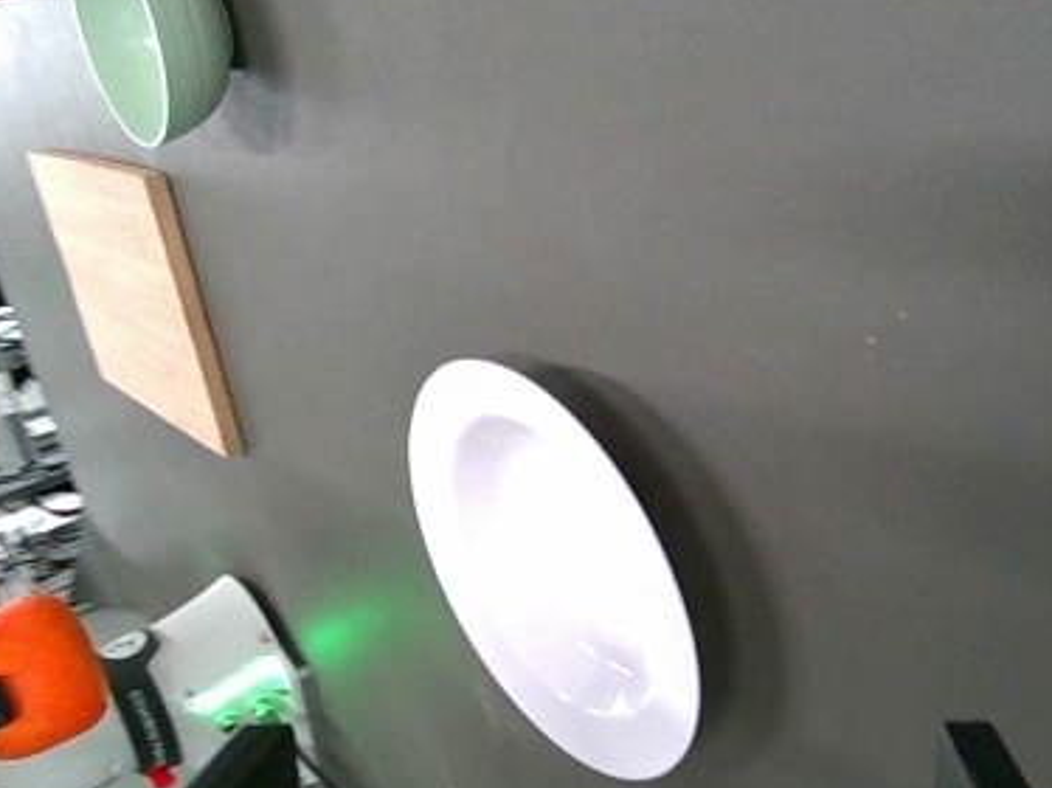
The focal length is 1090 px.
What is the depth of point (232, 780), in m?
0.133
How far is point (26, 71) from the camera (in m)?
0.996
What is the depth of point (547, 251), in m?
0.487
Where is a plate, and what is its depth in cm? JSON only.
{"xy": [538, 538], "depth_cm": 56.3}
